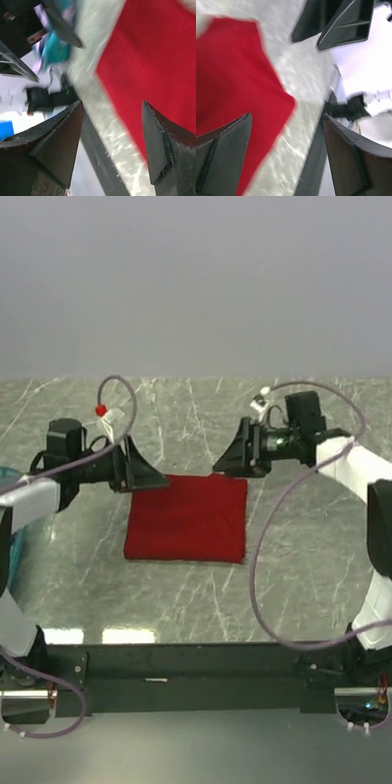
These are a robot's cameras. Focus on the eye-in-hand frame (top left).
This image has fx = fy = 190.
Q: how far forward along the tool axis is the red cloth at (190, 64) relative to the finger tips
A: 7.6 cm.
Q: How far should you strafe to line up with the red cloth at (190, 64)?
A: Right 9.0 cm.
